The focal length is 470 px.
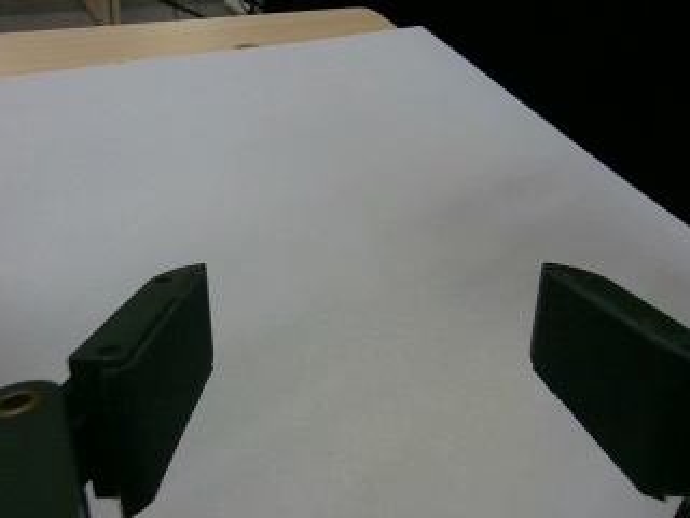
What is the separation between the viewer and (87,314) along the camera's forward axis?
0.252 meters

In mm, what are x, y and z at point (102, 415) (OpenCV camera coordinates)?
(-34, 22, 64)

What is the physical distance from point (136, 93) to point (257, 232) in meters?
0.171

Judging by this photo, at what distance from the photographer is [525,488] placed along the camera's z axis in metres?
0.261

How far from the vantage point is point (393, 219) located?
37.2 cm

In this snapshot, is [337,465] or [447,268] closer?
[337,465]

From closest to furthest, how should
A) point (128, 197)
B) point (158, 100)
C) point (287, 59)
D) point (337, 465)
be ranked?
point (337, 465) → point (128, 197) → point (158, 100) → point (287, 59)

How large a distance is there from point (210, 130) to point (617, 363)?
358 millimetres

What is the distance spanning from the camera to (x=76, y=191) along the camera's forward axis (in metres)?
0.301

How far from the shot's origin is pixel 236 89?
0.423 meters

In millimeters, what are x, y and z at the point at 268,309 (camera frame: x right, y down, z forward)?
(-47, 31, 287)

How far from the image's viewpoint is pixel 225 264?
11.78 inches

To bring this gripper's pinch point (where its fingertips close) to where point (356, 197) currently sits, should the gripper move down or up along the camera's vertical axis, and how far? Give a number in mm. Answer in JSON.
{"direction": "up", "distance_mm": 57}

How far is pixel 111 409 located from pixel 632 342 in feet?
0.260

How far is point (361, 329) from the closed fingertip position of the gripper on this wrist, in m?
0.188

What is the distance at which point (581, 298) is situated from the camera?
8.6 centimetres

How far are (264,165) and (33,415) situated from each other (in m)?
0.325

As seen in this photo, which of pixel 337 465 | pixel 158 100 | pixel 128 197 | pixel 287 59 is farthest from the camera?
pixel 287 59

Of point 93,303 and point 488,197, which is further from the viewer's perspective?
point 488,197

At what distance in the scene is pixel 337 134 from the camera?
0.423 m

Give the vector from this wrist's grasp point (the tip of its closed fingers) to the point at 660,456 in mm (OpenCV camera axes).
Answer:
(40, 22, -43)

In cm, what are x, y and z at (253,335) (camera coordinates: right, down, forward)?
(-5.4, 4.5, 27.3)

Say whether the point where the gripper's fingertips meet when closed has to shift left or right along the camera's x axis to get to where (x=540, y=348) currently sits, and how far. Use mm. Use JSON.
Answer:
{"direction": "right", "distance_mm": 33}

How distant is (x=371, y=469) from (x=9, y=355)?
191 millimetres

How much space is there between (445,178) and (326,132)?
11.5 centimetres

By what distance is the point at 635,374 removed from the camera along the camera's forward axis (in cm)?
7.5

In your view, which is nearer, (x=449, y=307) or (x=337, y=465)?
(x=337, y=465)
